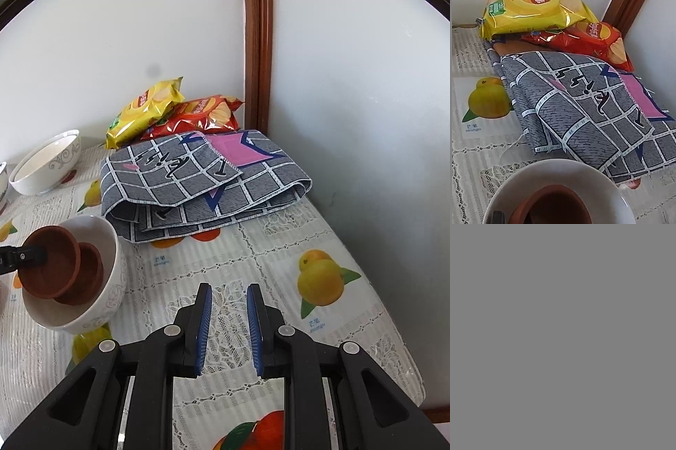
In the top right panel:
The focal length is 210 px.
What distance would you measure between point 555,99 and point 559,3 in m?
0.195

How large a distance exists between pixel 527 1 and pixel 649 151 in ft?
0.958

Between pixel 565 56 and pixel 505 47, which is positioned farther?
pixel 505 47

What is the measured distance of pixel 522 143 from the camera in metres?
0.216

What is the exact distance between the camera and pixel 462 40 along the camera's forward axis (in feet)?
1.023

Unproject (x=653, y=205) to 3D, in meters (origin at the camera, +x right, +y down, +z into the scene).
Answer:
(0.128, 0.113, 0.241)

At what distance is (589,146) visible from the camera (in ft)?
0.562

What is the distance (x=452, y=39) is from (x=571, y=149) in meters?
0.281

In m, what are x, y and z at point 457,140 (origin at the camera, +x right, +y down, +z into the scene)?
(-0.106, 0.026, 0.186)

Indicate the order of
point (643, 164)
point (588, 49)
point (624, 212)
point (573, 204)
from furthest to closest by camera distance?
point (588, 49)
point (643, 164)
point (624, 212)
point (573, 204)

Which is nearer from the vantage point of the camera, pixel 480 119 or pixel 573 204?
pixel 573 204

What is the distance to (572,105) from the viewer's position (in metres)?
0.197

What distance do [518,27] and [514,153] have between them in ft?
0.677

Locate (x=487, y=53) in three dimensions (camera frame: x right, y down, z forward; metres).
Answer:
(-0.115, -0.098, 0.306)

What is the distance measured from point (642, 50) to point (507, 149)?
46.9 centimetres

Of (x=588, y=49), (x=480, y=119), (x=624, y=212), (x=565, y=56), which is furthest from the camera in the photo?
(x=588, y=49)

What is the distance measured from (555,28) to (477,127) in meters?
0.207

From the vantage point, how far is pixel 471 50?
0.982 feet

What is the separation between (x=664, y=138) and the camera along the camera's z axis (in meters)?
0.289

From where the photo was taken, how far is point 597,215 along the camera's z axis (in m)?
0.156

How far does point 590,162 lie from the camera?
6.54 inches

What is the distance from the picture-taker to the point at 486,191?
6.46 inches
